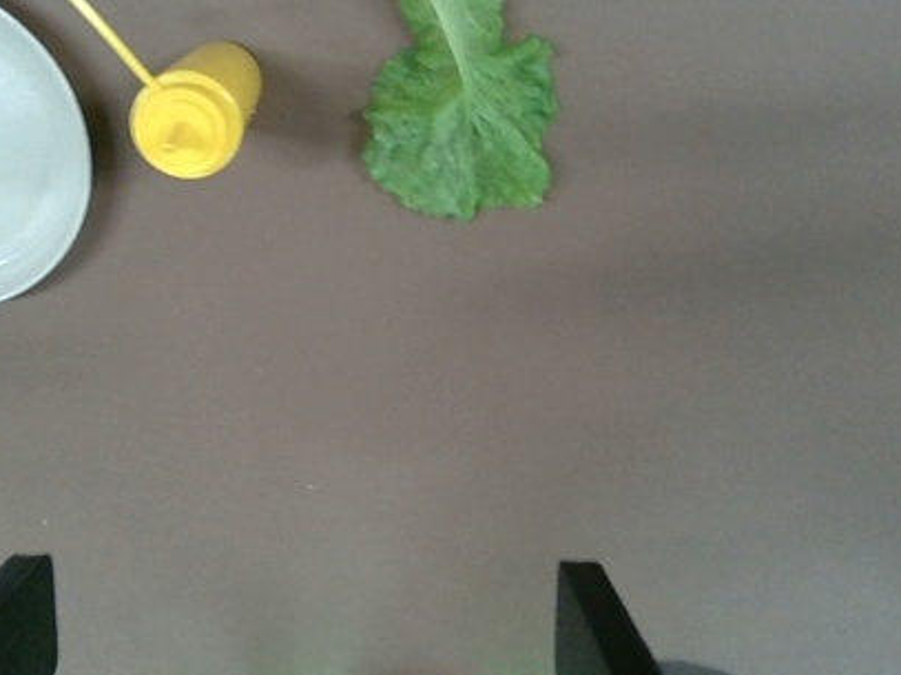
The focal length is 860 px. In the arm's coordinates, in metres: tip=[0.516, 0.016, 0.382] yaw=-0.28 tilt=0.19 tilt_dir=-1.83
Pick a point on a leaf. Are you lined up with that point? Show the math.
Leaf: at (461, 111)
Going straight down, the gripper lands at: (343, 178)
Gap right in the image ≈ 0.069 m
Gap up in the image ≈ 0.043 m
Image right, in the arm's axes = (cos(yaw), sin(yaw)) = (cos(-0.28), sin(-0.28)) = (0.961, -0.276)
Image up, in the arm's axes = (-sin(yaw), cos(yaw)) = (0.276, 0.961)
Move = gap right × image right + gap up × image up = 0.069 × (0.961, -0.276) + 0.043 × (0.276, 0.961) = (0.078, 0.022) m
Goal = tip + move = (0.516, 0.016) + (0.078, 0.022) = (0.594, 0.038) m
Distance to move = √(0.078² + 0.022²) = 0.081 m
Lined up (within 0.02 m)? 0.081 ≥ 0.02, so no
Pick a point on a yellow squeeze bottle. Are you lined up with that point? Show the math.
Yellow squeeze bottle: at (191, 111)
Going straight down, the gripper lands at: (343, 178)
Gap right in the image ≈ -0.060 m
Gap up in the image ≈ 0.061 m
Image right, in the arm's axes = (cos(yaw), sin(yaw)) = (cos(-0.28), sin(-0.28)) = (0.961, -0.276)
Image up, in the arm's axes = (-sin(yaw), cos(yaw)) = (0.276, 0.961)
Move = gap right × image right + gap up × image up = -0.060 × (0.961, -0.276) + 0.061 × (0.276, 0.961) = (-0.041, 0.075) m
Goal = tip + move = (0.516, 0.016) + (-0.041, 0.075) = (0.475, 0.091) m
Distance to move = √((-0.041)² + 0.075²) = 0.085 m
Lined up (within 0.02 m)? 0.085 ≥ 0.02, so no
